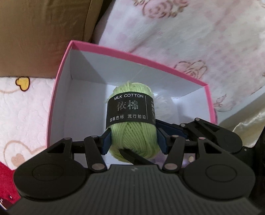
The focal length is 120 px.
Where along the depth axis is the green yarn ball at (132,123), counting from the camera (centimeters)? 13.2
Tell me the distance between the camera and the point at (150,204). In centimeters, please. 3.7
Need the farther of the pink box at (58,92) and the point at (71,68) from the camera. point at (71,68)
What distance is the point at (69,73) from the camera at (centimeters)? 18.9
